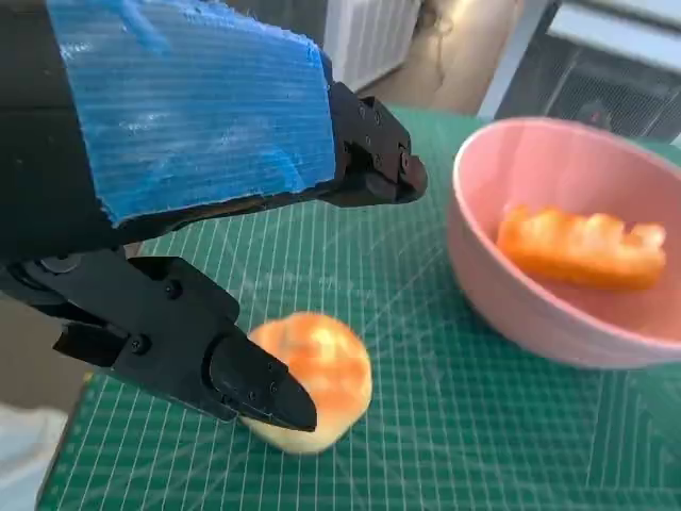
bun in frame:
Yes.
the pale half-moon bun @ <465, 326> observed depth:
Pale half-moon bun not found.
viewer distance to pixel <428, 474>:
23.2 cm.
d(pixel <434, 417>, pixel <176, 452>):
14.9 cm.
